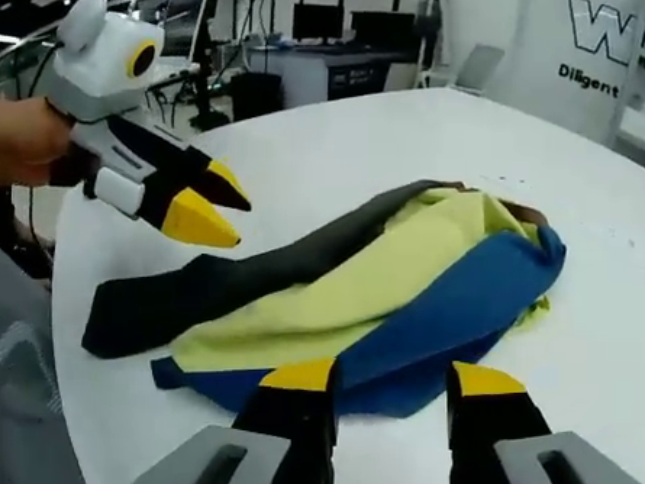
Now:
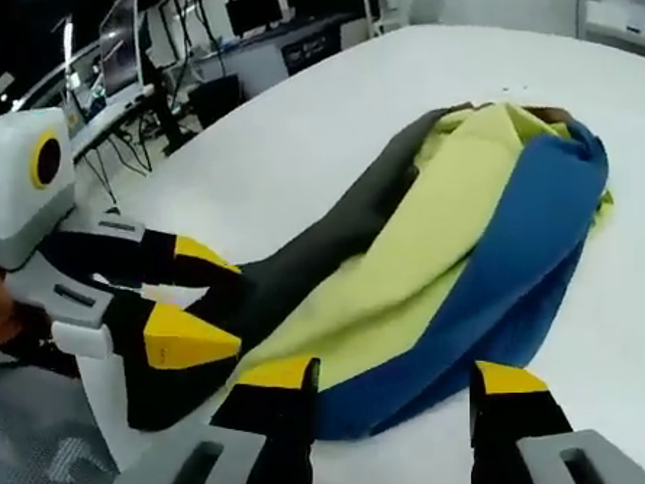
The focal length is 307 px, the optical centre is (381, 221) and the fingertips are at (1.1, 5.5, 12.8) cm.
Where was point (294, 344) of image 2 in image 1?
[234, 331]
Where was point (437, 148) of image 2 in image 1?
[410, 216]
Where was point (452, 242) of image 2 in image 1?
[383, 299]
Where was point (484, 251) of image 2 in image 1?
[405, 315]
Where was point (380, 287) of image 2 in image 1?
[310, 314]
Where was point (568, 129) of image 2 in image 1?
[538, 232]
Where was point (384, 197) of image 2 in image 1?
[344, 245]
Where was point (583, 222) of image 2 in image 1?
[509, 316]
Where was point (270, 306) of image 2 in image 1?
[221, 298]
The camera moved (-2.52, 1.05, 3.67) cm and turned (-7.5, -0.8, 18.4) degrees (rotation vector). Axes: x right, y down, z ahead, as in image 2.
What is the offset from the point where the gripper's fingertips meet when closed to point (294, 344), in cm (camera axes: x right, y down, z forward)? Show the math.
In image 1: (234, 331)
Lens distortion: too large to triangulate
Estimated depth ≈ 14.7 cm
Right of the camera ≈ -4.5 cm
Down from the camera ≈ 6.4 cm
From the fingertips = (right, down, depth) - fingertips = (-4.5, 6.4, 14.7) - (1.1, 5.5, 12.8) = (-5.6, 0.9, 1.9) cm
Would the fingertips close on that exact spot? no
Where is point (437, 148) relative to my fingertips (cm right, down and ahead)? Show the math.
In image 1: (410, 216)
Lens distortion: small
With the camera's turn undone = (410, 216) rotated by (7.5, 0.8, -18.4) degrees = (405, 166)
Parallax in x = 405 - 437 = -32 px
Pixels from centre = 405 - 381 = 24 px
Depth = (focal length * move right - pixels from centre * move ahead) / parallax = (307 * (-2.52) - 24 * 3.67) / (-32) = (-773.64 - 88.08) / (-32) = -861.72 / (-32) = 26.9 cm
Right of the camera ≈ 5.0 cm
Down from the camera ≈ -6.6 cm
From the fingertips = (right, down, depth) - fingertips = (5.0, -6.6, 26.9) - (1.1, 5.5, 12.8) = (3.9, -12.1, 14.1) cm
Would the fingertips close on that exact spot? no
